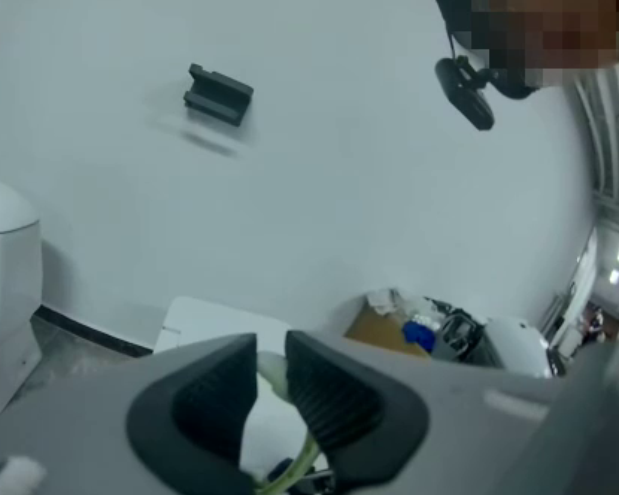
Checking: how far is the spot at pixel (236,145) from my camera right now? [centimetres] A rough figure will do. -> 58
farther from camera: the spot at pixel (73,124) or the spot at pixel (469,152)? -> spot at pixel (469,152)
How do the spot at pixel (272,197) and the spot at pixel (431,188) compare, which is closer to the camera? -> spot at pixel (272,197)
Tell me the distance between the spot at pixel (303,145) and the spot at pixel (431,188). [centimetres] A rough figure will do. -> 53
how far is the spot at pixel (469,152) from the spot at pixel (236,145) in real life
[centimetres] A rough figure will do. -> 90
